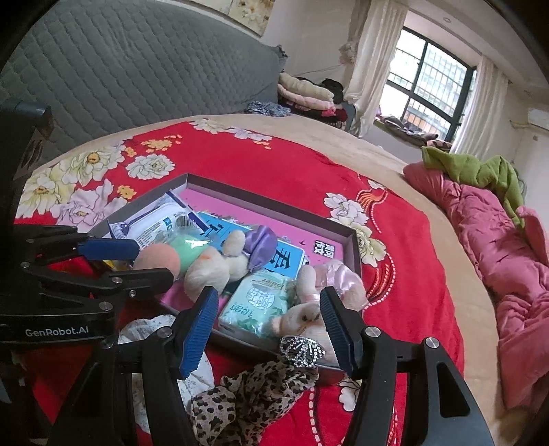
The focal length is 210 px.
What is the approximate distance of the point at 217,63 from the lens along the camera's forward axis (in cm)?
78.1

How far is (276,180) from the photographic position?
0.440 metres

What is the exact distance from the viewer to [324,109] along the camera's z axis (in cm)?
153.2

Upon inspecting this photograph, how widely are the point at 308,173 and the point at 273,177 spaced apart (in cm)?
10.6

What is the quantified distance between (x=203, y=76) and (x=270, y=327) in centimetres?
105.7

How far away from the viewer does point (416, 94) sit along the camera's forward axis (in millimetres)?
2182

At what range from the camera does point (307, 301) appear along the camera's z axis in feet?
0.540

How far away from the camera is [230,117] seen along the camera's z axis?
880mm

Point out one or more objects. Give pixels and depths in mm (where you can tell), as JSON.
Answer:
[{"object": "leopard-print cloth", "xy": [254, 394], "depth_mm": 107}, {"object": "grey padded headboard", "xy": [137, 69]}, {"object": "pink quilt", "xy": [497, 247]}, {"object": "green tissue pack", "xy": [257, 302], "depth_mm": 172}]

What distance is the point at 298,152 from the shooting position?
57.9 cm

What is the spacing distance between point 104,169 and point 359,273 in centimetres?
47.1

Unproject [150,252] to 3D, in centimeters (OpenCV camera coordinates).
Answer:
(-10.0, 1.4, 15.5)

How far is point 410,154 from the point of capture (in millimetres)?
2187

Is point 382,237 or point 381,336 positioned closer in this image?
point 381,336

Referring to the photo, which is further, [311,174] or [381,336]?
[311,174]

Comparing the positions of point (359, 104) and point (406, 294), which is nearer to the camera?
point (406, 294)

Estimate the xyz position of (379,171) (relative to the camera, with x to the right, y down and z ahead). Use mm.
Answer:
(471, -276, 806)

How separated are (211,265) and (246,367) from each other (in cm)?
9.0
